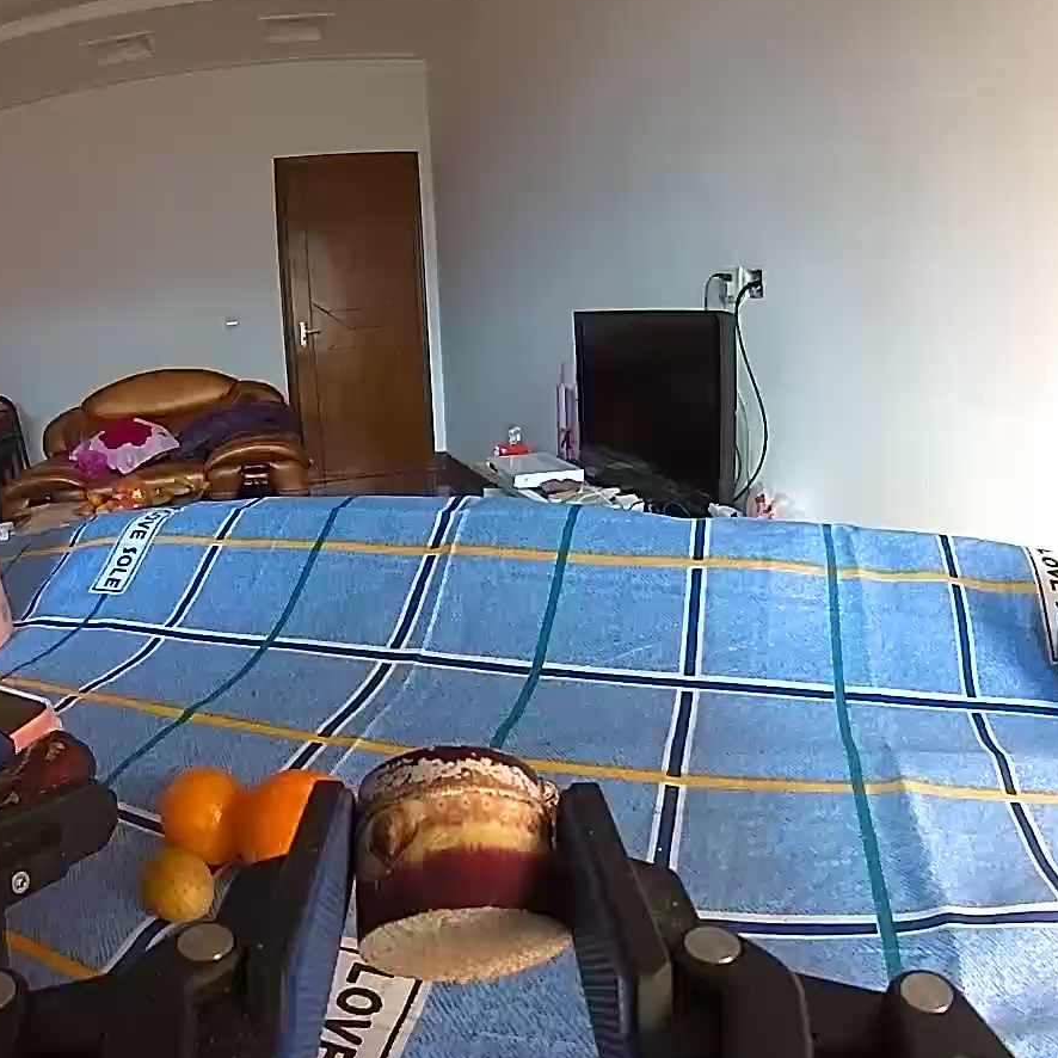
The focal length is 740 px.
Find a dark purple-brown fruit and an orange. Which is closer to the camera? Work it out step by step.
Dark purple-brown fruit: at (457, 898), depth: about 9.7 cm
Orange: at (200, 801), depth: about 24.1 cm
Depths: 9.7 < 24.1
Closer to the camera: dark purple-brown fruit
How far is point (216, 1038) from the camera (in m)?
0.065
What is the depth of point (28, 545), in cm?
56.5
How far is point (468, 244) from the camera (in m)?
3.525
